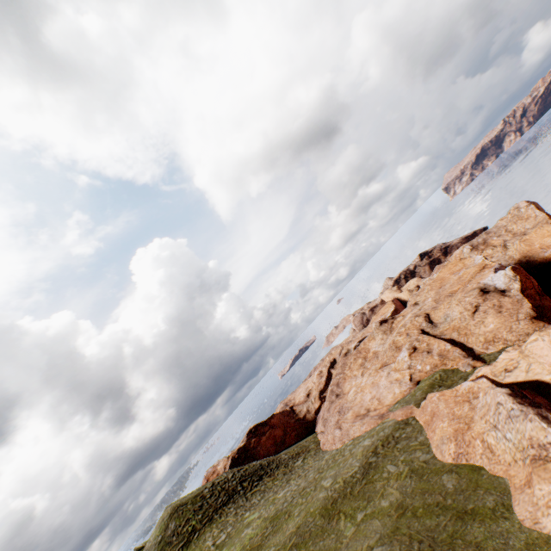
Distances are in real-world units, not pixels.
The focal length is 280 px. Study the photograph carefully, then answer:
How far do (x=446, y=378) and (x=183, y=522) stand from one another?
34.8m

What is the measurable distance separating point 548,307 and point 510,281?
4092mm

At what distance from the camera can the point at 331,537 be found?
54.3 ft

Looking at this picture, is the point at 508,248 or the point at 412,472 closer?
the point at 412,472

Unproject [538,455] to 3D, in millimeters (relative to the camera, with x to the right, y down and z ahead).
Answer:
(11143, 7641, 11672)

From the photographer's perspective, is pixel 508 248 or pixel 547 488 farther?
pixel 508 248

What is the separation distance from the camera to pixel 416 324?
41156 millimetres

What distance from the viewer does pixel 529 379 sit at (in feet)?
60.3

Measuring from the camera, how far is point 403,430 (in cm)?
2344

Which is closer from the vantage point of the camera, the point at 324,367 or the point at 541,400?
the point at 541,400

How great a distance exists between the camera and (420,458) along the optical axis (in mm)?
18531

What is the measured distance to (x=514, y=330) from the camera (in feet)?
89.2

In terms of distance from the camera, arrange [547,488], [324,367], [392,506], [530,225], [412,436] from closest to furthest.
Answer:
[547,488]
[392,506]
[412,436]
[530,225]
[324,367]

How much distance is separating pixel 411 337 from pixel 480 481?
87.9 ft

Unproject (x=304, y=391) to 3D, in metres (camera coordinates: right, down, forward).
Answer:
(8.00, 32.13, 76.44)

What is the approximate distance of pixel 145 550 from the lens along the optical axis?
35188 mm

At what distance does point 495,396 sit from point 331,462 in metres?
19.8

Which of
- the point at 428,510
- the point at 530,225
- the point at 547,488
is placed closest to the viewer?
the point at 547,488

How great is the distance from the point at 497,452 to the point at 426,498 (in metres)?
4.38

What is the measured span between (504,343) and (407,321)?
16191 mm

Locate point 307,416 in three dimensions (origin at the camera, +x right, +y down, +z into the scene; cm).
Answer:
(705, 3075, 6019)

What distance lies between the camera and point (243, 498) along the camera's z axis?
33.2m

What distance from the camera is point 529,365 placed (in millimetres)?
19016
